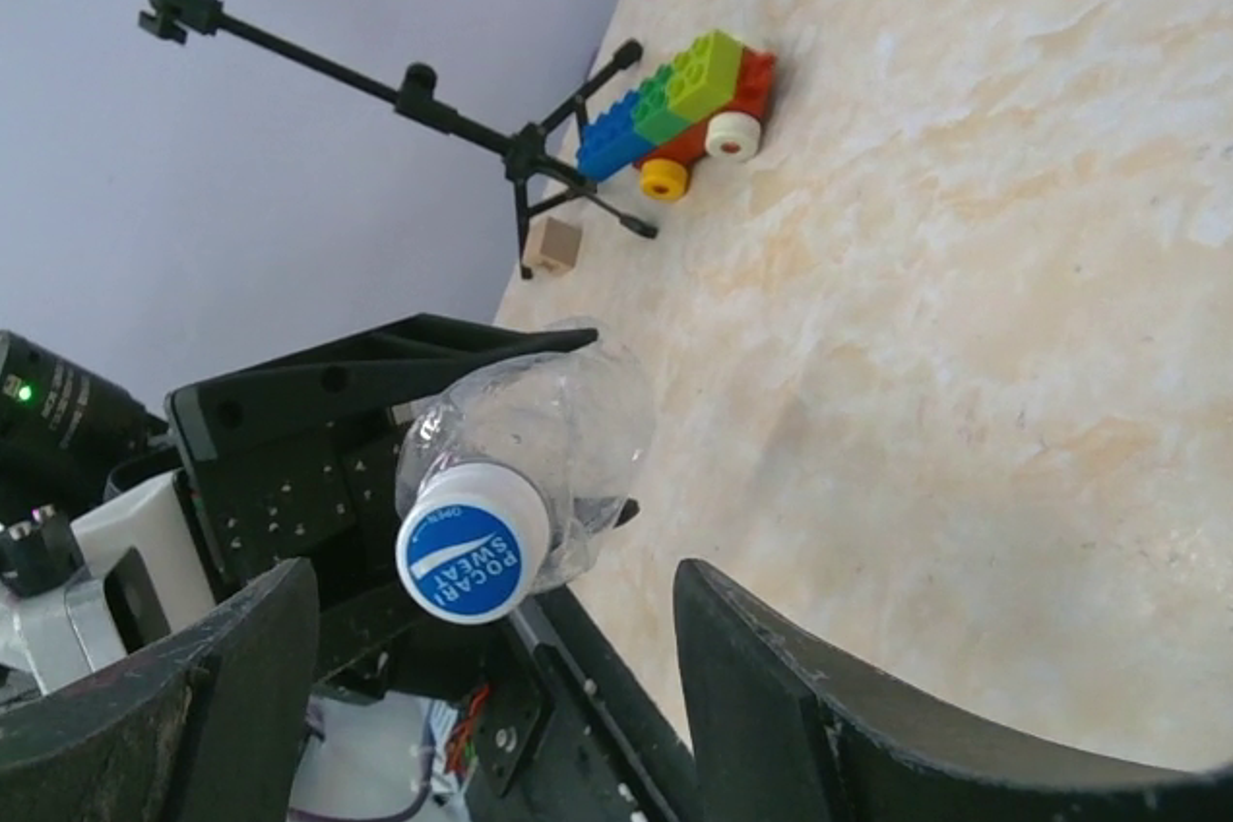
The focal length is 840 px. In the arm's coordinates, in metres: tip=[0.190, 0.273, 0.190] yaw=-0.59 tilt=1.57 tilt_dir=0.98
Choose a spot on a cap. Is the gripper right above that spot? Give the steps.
Cap: at (470, 547)
Where the gripper would land: (1102, 753)
Gap right in the picture ≈ -0.018 m
Gap up in the picture ≈ 0.017 m
Picture right, in the arm's axes = (cos(yaw), sin(yaw)) = (cos(-0.59), sin(-0.59)) = (0.831, -0.556)
Picture up, in the arm's axes = (-sin(yaw), cos(yaw)) = (0.556, 0.831)
Move = gap right × picture right + gap up × picture up = -0.018 × (0.831, -0.556) + 0.017 × (0.556, 0.831) = (-0.006, 0.024) m
New position = tip + move = (0.190, 0.273) + (-0.006, 0.024) = (0.184, 0.297) m
Distance to move = √((-0.006)² + 0.024²) = 0.025 m
Lined up (within 0.02 m)? 0.025 ≥ 0.02, so no
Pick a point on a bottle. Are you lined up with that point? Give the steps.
Bottle: at (522, 450)
Where the gripper would land: (1102, 753)
Gap right in the picture ≈ -0.025 m
Gap up in the picture ≈ 0.055 m
Picture right, in the arm's axes = (cos(yaw), sin(yaw)) = (cos(-0.59), sin(-0.59)) = (0.831, -0.556)
Picture up, in the arm's axes = (-sin(yaw), cos(yaw)) = (0.556, 0.831)
Move = gap right × picture right + gap up × picture up = -0.025 × (0.831, -0.556) + 0.055 × (0.556, 0.831) = (0.010, 0.060) m
New position = tip + move = (0.190, 0.273) + (0.010, 0.060) = (0.200, 0.333) m
Distance to move = √(0.010² + 0.060²) = 0.061 m
Lined up (within 0.02 m)? 0.061 ≥ 0.02, so no
